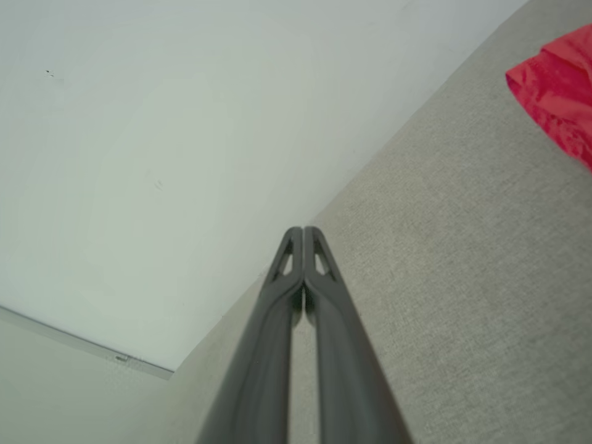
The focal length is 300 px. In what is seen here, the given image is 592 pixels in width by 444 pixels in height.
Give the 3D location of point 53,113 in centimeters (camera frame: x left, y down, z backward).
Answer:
(47.4, -21.2, -57.8)

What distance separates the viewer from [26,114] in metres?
0.58

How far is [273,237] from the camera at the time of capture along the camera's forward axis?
28.29 inches

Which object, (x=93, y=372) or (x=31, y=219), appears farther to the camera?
(x=93, y=372)

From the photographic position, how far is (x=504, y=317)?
165 mm

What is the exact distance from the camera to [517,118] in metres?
0.23

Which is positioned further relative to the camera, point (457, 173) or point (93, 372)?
point (93, 372)

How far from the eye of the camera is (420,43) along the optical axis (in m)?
0.51

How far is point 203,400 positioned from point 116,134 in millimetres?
515

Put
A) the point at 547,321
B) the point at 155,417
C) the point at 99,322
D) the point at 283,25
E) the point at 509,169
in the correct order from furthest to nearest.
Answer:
the point at 99,322
the point at 155,417
the point at 283,25
the point at 509,169
the point at 547,321

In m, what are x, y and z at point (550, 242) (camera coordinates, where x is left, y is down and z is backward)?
(-0.143, 0.011, -0.164)

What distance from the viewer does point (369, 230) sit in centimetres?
31.8

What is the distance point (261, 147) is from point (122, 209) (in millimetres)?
357

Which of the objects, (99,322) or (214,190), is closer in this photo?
(214,190)

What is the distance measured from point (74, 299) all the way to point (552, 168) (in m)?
1.05

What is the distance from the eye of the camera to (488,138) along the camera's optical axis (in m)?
0.24

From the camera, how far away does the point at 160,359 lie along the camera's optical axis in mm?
982

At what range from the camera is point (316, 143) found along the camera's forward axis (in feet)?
1.98

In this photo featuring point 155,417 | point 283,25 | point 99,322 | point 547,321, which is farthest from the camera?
point 99,322

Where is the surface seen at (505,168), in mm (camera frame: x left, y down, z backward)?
(-151, -39, -214)

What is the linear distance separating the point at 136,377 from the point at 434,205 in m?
1.17

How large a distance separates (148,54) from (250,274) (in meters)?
0.52

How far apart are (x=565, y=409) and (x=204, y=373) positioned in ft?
1.58
